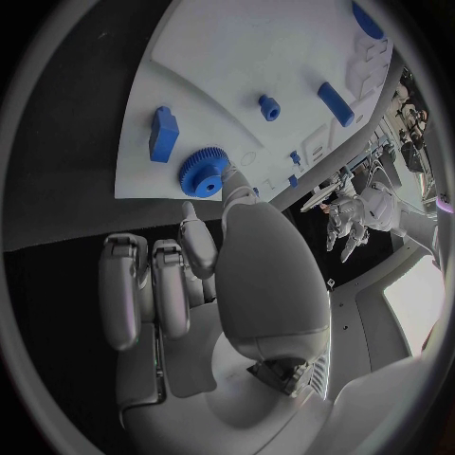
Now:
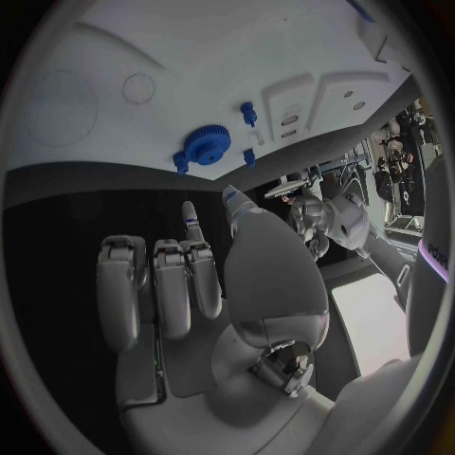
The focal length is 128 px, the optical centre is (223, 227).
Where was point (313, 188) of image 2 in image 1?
[346, 187]
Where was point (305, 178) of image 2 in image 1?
[337, 181]
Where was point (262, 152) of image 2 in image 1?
[301, 174]
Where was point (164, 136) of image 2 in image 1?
[248, 180]
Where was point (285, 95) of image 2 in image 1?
[314, 140]
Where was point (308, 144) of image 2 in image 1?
[332, 155]
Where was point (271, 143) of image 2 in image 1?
[307, 166]
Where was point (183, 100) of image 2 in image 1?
[263, 159]
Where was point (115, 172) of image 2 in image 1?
[207, 208]
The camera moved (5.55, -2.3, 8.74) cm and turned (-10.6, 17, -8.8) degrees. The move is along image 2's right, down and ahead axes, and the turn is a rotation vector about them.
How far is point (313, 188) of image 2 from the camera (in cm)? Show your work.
Match in image 1: (346, 187)
Lens distortion: too large to triangulate
Estimated depth: about 125.7 cm
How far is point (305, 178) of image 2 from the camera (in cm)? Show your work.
Match in image 1: (337, 181)
Lens distortion: too large to triangulate
Estimated depth: about 137.3 cm
